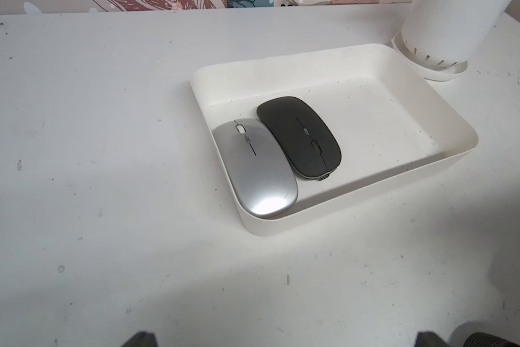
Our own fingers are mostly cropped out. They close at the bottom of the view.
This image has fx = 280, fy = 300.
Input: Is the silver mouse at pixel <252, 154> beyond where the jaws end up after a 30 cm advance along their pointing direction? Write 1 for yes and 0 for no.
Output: 0
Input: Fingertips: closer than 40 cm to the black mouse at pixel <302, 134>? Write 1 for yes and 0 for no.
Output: 1
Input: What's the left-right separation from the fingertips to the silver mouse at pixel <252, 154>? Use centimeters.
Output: Roughly 3.3 cm to the left.
